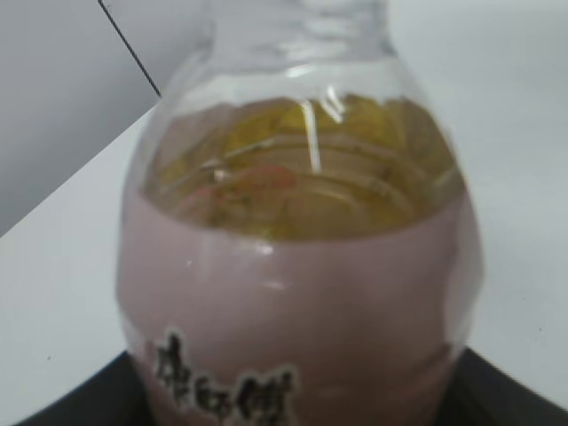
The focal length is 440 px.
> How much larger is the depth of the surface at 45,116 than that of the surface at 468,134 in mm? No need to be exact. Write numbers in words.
one hundred ninety-one millimetres
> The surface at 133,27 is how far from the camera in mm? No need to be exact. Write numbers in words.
five hundred forty-two millimetres
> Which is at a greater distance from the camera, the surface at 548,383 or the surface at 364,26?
the surface at 364,26
